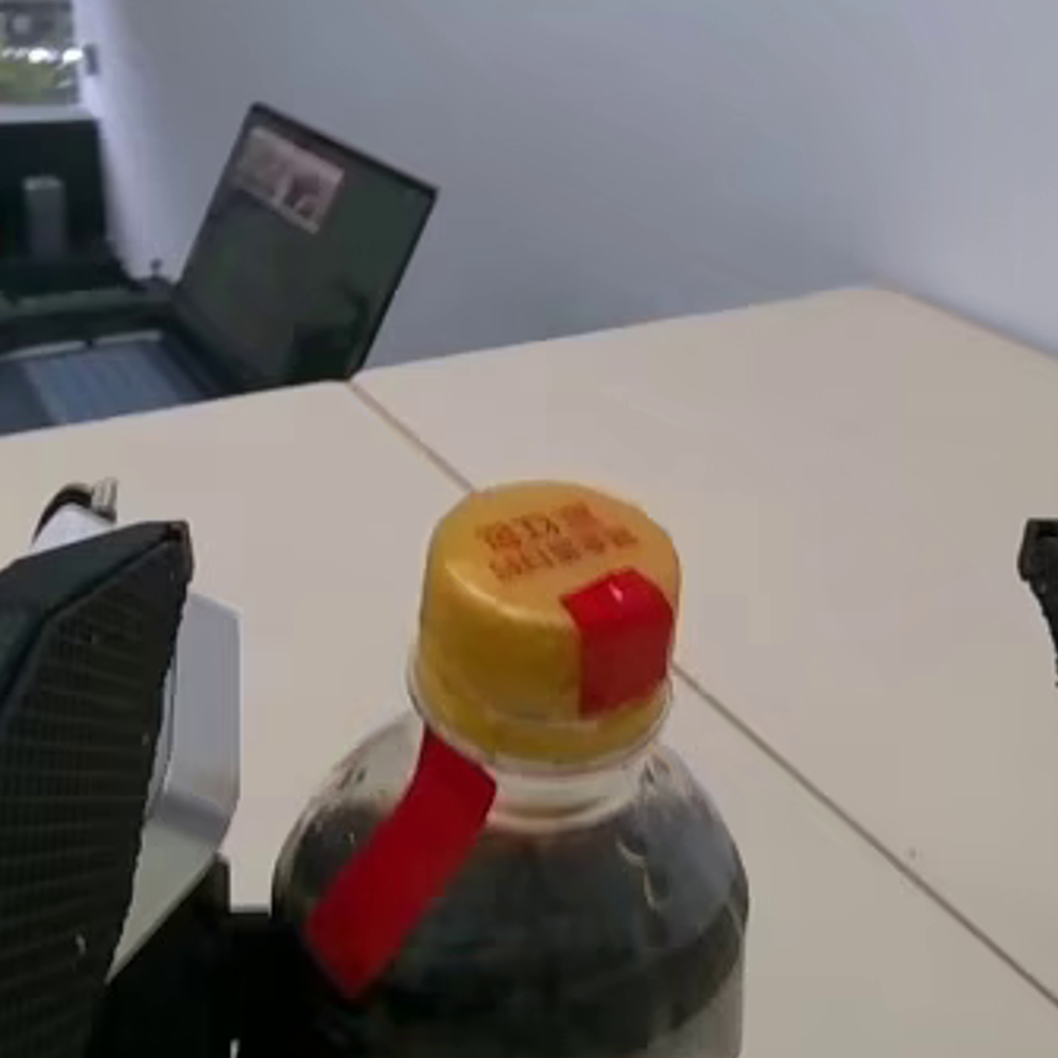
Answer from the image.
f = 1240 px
(1) If the laptop at pixel (311, 235) were pushed straight toward the bottle at pixel (598, 885), which way would it move from the camera's view, left or right?
Solution: right
(2) Suppose something hits the yellow-orange cap at pixel (541, 664) on the side opposite the laptop at pixel (311, 235). Does the yellow-orange cap at pixel (541, 664) move left or right in the image?
Solution: left
(3) Sorting items by how far they are from the camera, farthest first, does the laptop at pixel (311, 235) come after the bottle at pixel (598, 885)?
Solution: no
